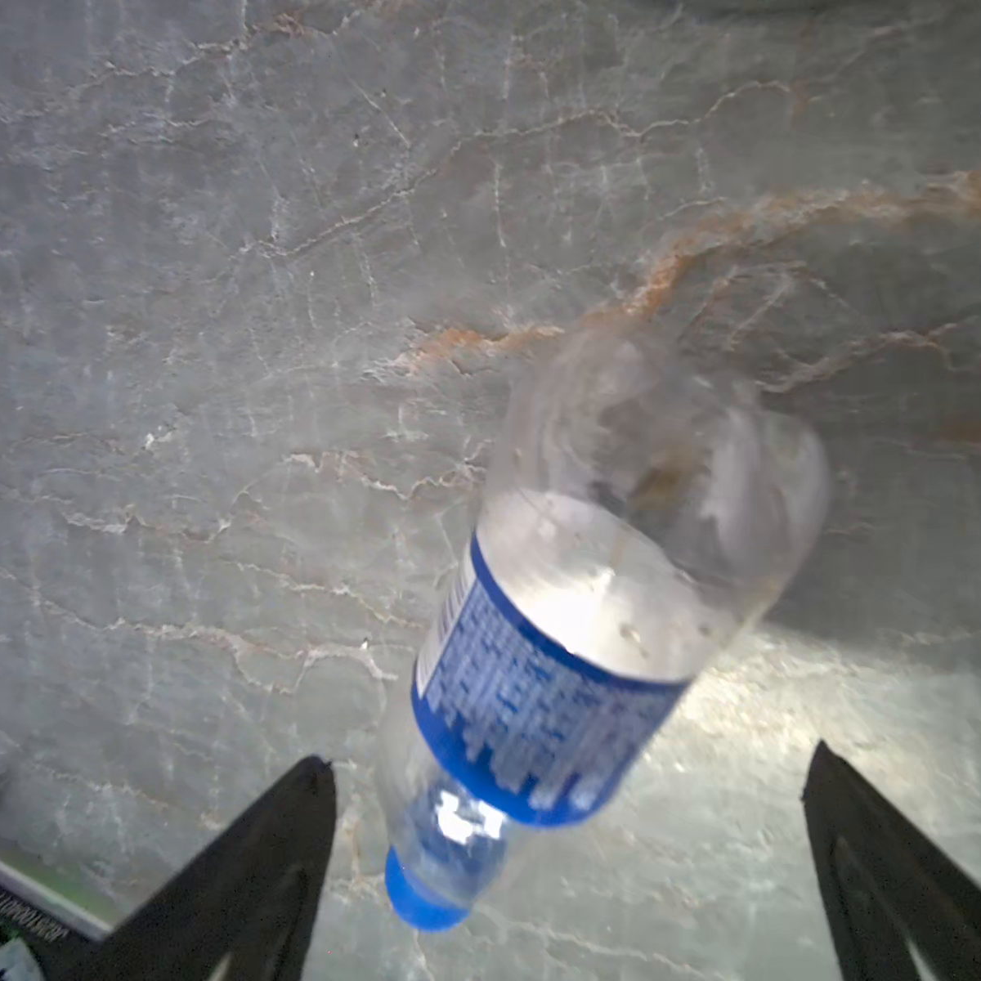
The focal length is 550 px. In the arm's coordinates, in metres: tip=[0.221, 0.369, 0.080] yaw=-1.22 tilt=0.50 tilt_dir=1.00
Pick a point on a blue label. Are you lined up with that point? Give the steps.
Blue label: at (536, 727)
Going straight down, the gripper lands at: (582, 748)
Error right in the image: about -0.008 m
Error up in the image: about 0.004 m
Image right, in the arm's axes = (cos(yaw), sin(yaw)) = (cos(-1.22), sin(-1.22)) = (0.344, -0.939)
Image up, in the arm's axes = (-sin(yaw), cos(yaw)) = (0.939, 0.344)
Move = error right * image right + error up * image up = -0.008 * (0.344, -0.939) + 0.004 * (0.939, 0.344) = (0.001, 0.009) m
Target = tip + move = (0.221, 0.369) + (0.001, 0.009) = (0.222, 0.378) m
Length of the move = sqrt(0.001^2 + 0.009^2) = 0.009 m
Lined up (within 0.02 m)? 0.009 < 0.02, so yes
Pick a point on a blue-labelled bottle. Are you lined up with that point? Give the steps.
Blue-labelled bottle: at (623, 628)
Going straight down, the gripper lands at: (582, 748)
Error right in the image: about 0.007 m
Error up in the image: about 0.023 m
Image right, in the arm's axes = (cos(yaw), sin(yaw)) = (cos(-1.22), sin(-1.22)) = (0.344, -0.939)
Image up, in the arm's axes = (-sin(yaw), cos(yaw)) = (0.939, 0.344)
Move = error right * image right + error up * image up = 0.007 * (0.344, -0.939) + 0.023 * (0.939, 0.344) = (0.024, 0.001) m
Target = tip + move = (0.221, 0.369) + (0.024, 0.001) = (0.245, 0.370) m
Length of the move = sqrt(0.024^2 + 0.001^2) = 0.024 m
Lined up (within 0.02 m)? 0.024 >= 0.02, so no
